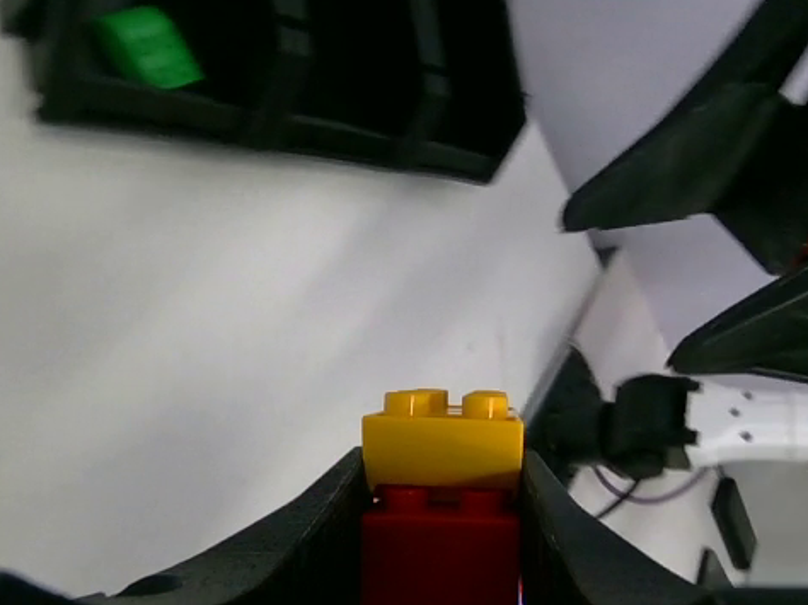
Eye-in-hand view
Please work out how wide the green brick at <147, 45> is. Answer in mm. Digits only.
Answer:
40
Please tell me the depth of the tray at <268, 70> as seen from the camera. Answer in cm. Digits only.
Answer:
37.1
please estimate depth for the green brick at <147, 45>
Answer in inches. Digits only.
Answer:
14.3
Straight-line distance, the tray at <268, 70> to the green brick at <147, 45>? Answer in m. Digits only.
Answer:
0.066
